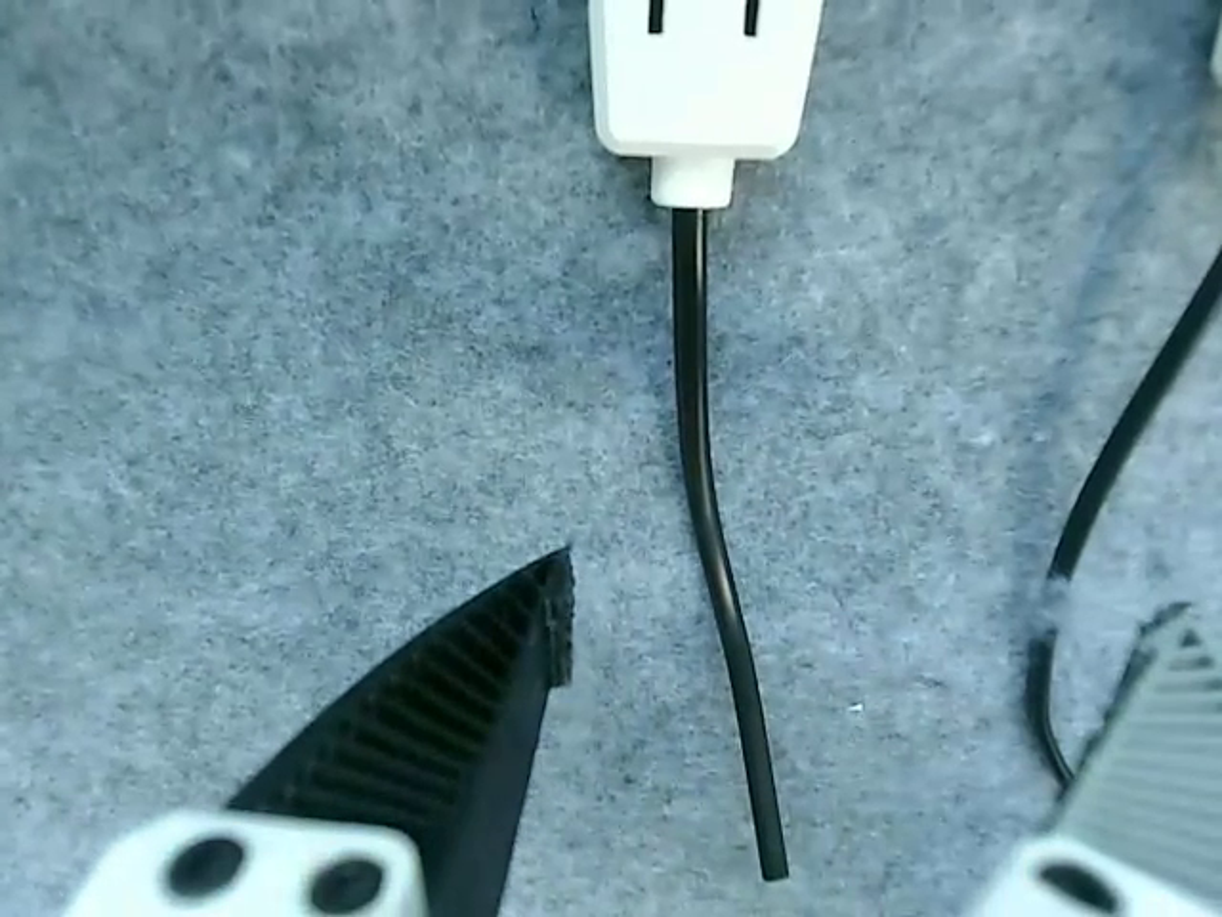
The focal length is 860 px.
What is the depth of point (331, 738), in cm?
9.2
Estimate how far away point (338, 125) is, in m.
0.13
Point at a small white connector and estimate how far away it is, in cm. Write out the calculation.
Pixel: (701, 81)
Opposite edges: (594, 104), (804, 104)
Size in pixels = 804 - 594 = 210 px
Physical size ≈ 2.7 cm
Distance from the camera = focal length · physical size / size in pixels = 860 · 2.7 / 210 = 11.1 cm
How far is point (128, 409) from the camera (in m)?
0.15
